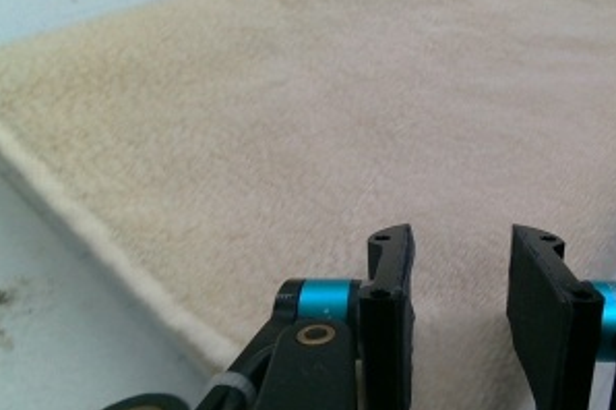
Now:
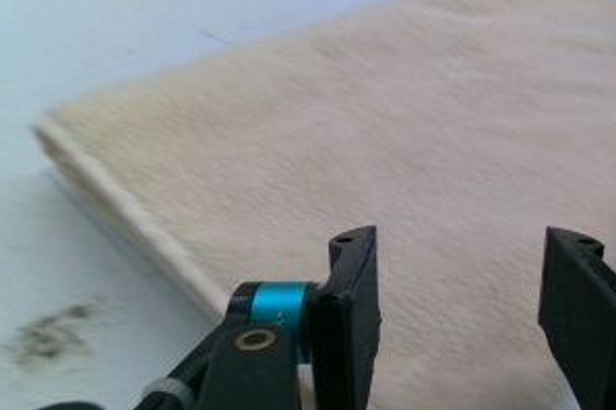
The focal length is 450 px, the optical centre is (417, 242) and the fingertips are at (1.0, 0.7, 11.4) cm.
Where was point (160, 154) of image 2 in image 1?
[81, 117]
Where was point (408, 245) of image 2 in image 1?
[368, 224]
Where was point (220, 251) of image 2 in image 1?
[148, 230]
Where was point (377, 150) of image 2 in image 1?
[339, 113]
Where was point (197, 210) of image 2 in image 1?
[124, 182]
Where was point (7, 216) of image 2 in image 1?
out of view
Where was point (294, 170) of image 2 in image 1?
[242, 137]
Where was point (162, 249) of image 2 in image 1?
[76, 228]
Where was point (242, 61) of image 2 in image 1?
[187, 9]
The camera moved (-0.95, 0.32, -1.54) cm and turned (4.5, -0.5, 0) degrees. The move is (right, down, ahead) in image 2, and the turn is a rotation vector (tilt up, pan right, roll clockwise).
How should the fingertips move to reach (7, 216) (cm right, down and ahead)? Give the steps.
In image 1: out of view, so can't triangulate
Estimated depth ≈ 15.6 cm
Right of the camera ≈ -14.4 cm
Down from the camera ≈ -0.9 cm
Offset = (right, down, depth) − fingertips = (-14.4, -0.9, 15.6) − (1.0, 0.7, 11.4) = (-15.4, -1.6, 4.2) cm
If I closed now, would that point be between the fingertips? no
